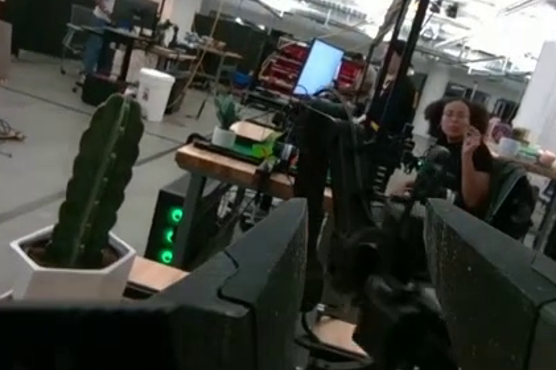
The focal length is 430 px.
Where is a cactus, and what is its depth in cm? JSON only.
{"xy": [97, 183], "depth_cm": 52.9}
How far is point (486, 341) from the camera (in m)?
0.073
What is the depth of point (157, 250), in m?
2.118
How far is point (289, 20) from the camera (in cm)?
562.4
